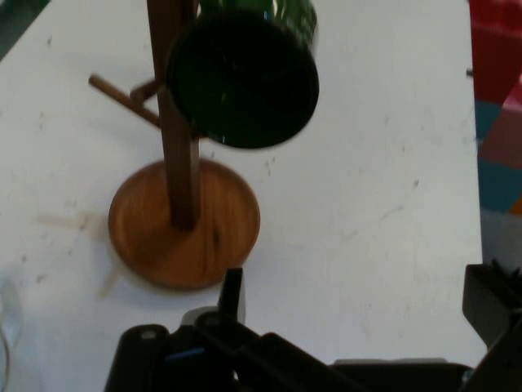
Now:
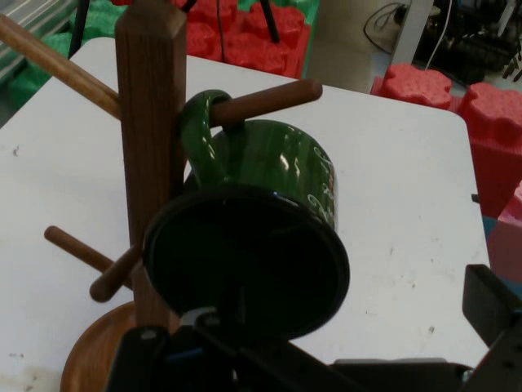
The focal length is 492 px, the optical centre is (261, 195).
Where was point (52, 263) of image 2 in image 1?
[91, 134]
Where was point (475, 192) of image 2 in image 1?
[470, 66]
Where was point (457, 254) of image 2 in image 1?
[446, 122]
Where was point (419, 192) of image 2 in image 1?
[417, 69]
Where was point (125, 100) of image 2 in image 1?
out of view
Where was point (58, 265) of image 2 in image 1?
[96, 136]
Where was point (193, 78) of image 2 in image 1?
out of view
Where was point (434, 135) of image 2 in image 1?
[436, 18]
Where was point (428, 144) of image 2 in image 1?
[430, 26]
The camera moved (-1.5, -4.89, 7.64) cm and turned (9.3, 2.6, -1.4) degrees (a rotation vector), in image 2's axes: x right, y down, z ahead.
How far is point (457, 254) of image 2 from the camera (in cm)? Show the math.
In image 1: (446, 122)
Lens distortion: small
Corrected for the turn = (446, 122) rotated by (-9.3, -2.6, 1.4) degrees = (420, 207)
Disparity in y = 207 - 254 = -47 px
Pixels from centre = 207 - 195 = 12 px
Depth = (focal length * move down - pixels from centre * move ahead) / disparity = (492 * (-4.89) - 12 * 7.64) / (-47) = (-2405.88 - 91.68) / (-47) = -2497.56 / (-47) = 53.1 cm
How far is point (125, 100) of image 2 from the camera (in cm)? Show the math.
In image 1: out of view, so can't triangulate
Depth ≈ 19.5 cm
